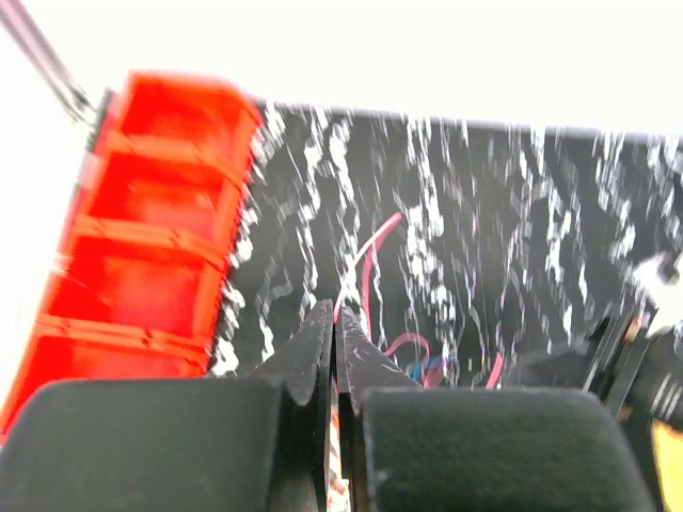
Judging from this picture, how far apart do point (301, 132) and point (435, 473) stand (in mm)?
677

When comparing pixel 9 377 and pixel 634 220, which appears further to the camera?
pixel 634 220

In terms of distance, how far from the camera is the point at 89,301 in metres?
0.529

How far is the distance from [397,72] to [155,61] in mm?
356

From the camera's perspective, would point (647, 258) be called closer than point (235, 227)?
No

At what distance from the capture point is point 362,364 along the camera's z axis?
8.8cm

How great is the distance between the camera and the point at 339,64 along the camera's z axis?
60.6 cm

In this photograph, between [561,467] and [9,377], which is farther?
[9,377]

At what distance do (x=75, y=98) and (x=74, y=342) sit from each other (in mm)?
403

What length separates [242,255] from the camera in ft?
1.912

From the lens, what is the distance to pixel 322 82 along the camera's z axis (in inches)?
25.24

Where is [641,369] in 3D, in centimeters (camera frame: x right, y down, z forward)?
(24.5, 9.0, 33.8)

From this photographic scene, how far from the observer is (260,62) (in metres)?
0.604

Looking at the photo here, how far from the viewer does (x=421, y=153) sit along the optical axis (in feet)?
2.228

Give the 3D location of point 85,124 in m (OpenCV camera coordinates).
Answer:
(-0.405, -0.214, 0.649)

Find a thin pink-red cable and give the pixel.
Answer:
(367, 251)

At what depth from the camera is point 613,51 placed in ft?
1.891

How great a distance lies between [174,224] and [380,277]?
0.986ft
